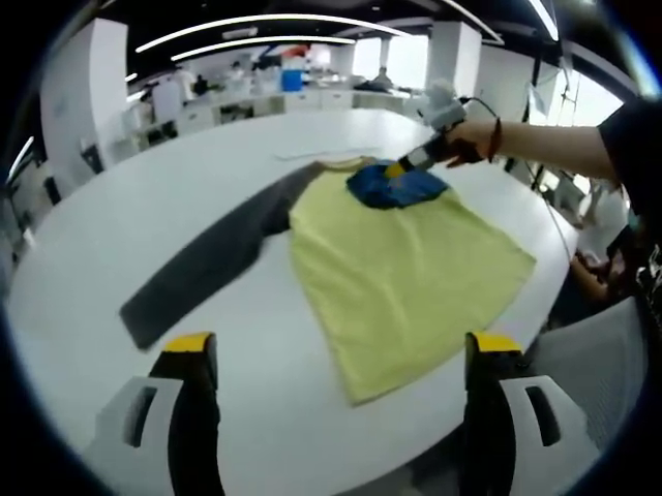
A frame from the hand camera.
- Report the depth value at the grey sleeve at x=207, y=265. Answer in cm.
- I'd estimate 24.3 cm.
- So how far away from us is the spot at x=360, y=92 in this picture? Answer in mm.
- Roughly 2198 mm from the viewpoint.
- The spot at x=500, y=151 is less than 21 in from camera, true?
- yes
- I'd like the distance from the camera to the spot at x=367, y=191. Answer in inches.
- It's about 14.0 in away.
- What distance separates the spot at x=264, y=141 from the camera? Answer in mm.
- It's roughly 589 mm from the lens.
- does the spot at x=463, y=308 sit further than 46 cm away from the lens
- no
